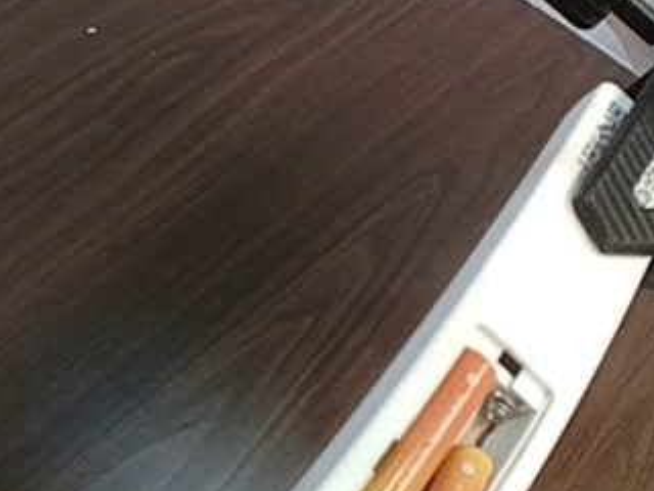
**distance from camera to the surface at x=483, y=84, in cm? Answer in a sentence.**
From the lens, the surface at x=483, y=84 is about 51.2 centimeters away.

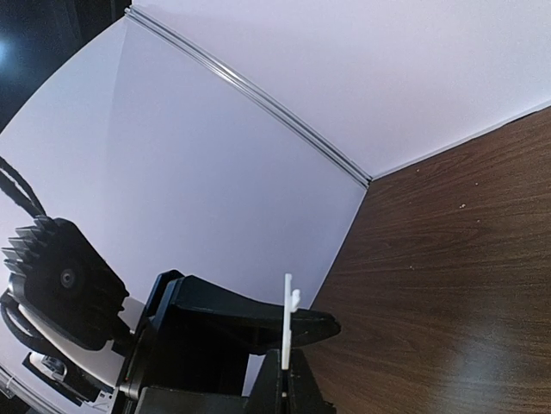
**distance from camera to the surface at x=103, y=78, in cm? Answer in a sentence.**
From the lens, the surface at x=103, y=78 is about 64.6 centimeters away.

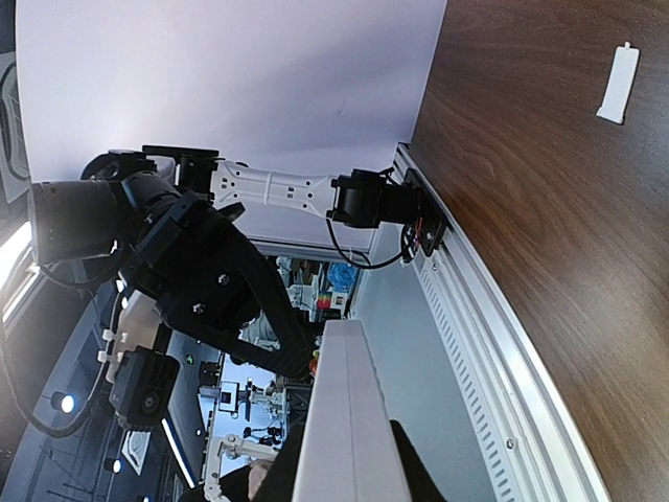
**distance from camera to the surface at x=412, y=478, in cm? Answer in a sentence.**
From the lens, the surface at x=412, y=478 is about 6.2 centimeters away.

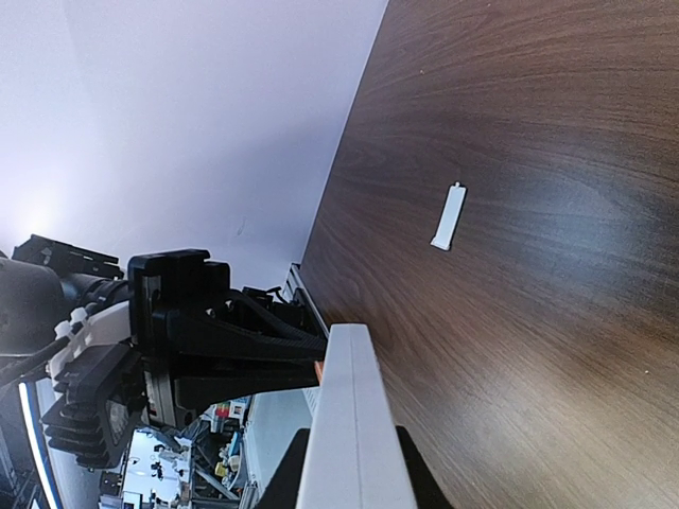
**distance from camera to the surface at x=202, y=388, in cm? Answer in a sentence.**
From the lens, the surface at x=202, y=388 is about 16.4 centimeters away.

